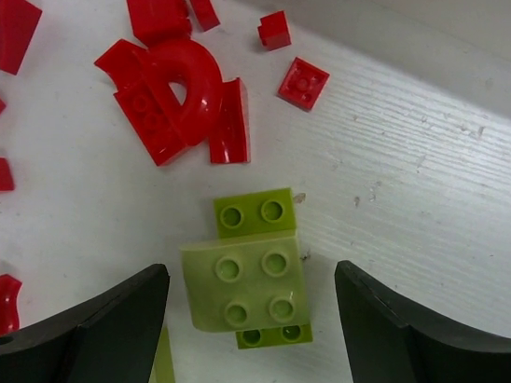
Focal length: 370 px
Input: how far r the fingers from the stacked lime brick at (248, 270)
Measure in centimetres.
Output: 2.3
